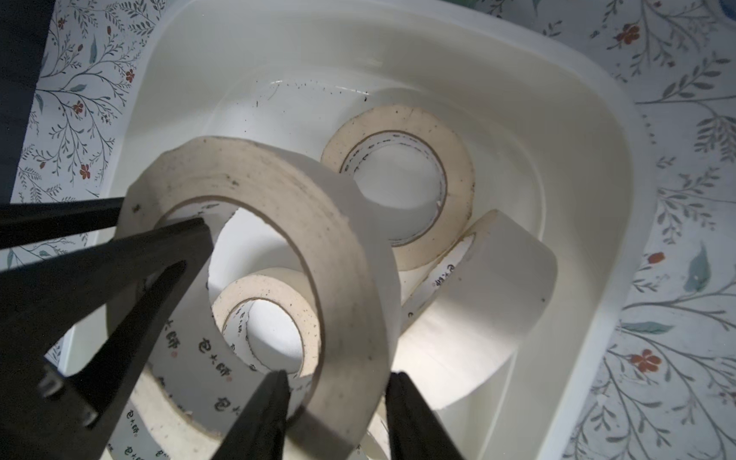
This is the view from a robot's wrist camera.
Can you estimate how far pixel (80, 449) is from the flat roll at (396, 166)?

9.2in.

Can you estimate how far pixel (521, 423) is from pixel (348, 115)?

9.4in.

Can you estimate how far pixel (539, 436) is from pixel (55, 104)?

23.3in.

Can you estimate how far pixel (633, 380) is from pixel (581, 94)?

7.8in.

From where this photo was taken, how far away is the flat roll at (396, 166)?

10.0in.

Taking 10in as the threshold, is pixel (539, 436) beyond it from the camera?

No.

